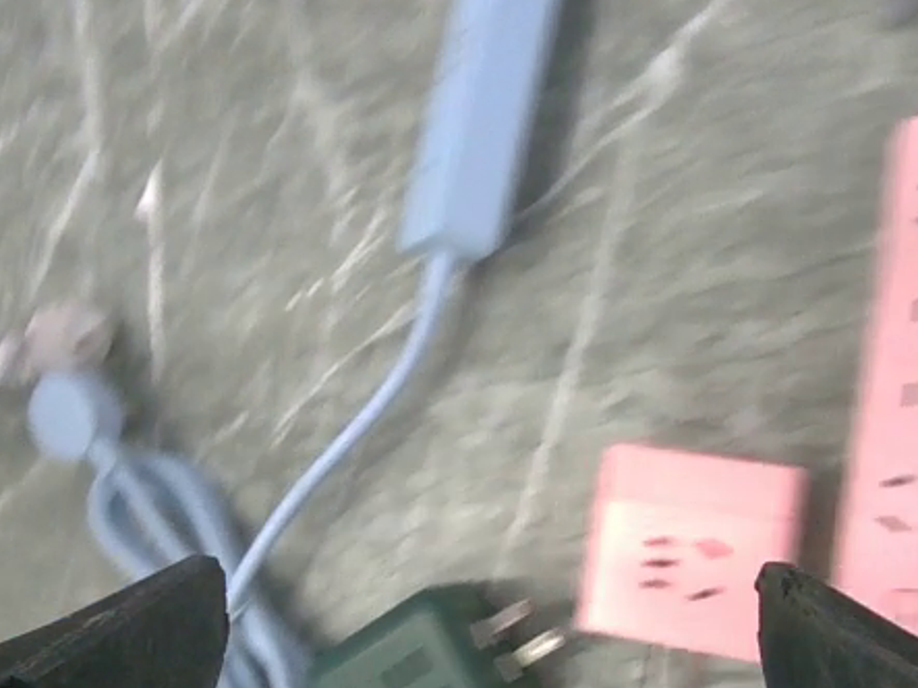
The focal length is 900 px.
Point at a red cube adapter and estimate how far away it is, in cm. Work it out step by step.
Location: (697, 514)
Opposite edges: (674, 647), (706, 457)
Apparent size = √((706 − 674)² + (647 − 457)²) = 193 px
Real size ≈ 5.8 cm
Depth = focal length × real size / apparent size = 900 × 5.8 / 193 = 27.0 cm
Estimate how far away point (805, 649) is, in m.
0.12
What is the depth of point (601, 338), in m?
0.34
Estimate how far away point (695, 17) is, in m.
0.34
